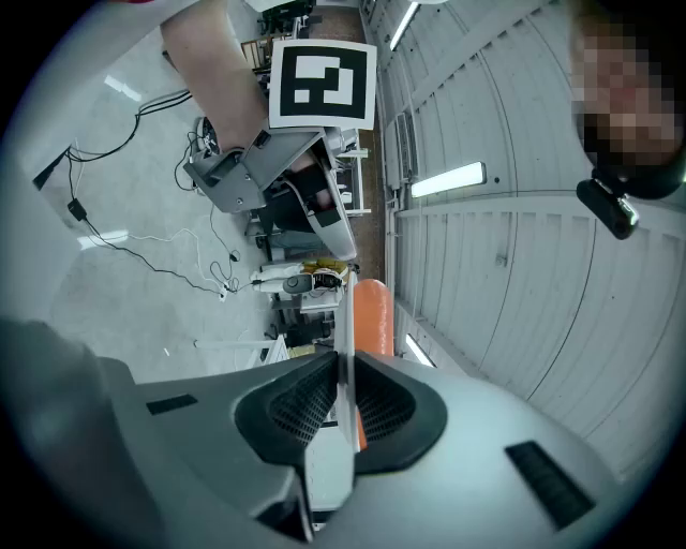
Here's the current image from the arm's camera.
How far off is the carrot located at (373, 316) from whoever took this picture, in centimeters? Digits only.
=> 14
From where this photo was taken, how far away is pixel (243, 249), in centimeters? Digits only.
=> 209
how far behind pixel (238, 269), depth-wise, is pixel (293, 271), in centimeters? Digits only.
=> 42
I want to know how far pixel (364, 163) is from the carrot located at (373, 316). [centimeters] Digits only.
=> 364
